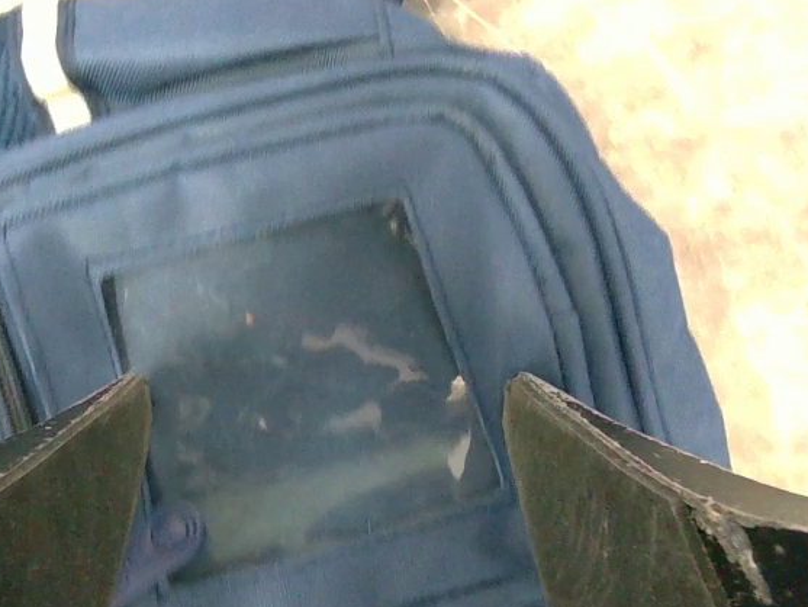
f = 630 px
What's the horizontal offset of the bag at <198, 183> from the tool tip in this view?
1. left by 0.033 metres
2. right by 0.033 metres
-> 1
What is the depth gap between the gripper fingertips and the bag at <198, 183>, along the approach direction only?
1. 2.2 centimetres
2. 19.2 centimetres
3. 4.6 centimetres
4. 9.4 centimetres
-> 3
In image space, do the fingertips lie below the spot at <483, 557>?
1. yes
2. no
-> 2
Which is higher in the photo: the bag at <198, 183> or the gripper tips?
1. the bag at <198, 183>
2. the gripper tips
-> 1
